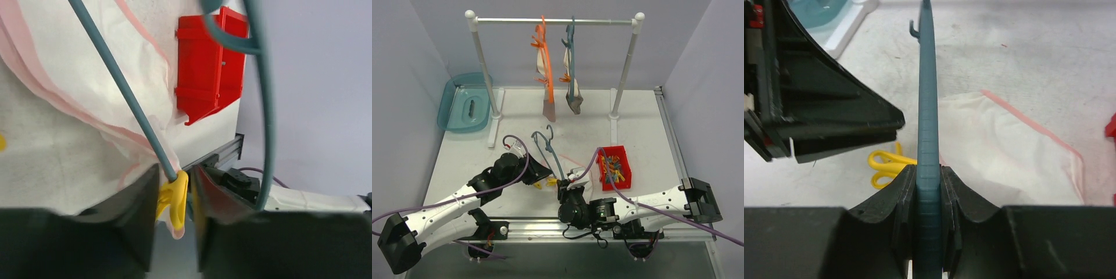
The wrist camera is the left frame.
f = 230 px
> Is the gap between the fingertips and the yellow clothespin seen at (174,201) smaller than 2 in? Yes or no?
Yes
